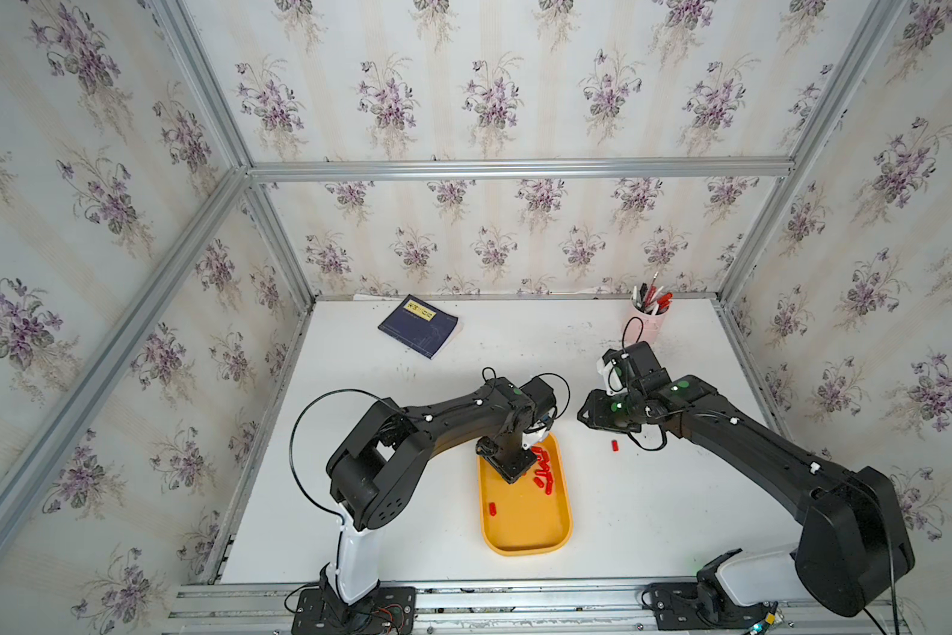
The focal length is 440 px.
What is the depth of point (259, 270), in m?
1.048
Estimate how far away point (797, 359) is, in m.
0.995
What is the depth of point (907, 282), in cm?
76.3
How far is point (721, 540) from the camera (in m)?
0.852
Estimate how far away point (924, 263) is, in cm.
72.7
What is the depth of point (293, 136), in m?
0.922
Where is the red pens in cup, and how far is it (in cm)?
(650, 298), 108.6 cm
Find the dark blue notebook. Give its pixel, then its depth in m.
(428, 329), 1.143 m
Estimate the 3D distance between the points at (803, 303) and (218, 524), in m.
1.329
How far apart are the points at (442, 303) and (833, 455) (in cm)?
97.0
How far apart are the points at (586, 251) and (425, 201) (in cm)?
43.5
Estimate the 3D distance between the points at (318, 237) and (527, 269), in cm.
54.6
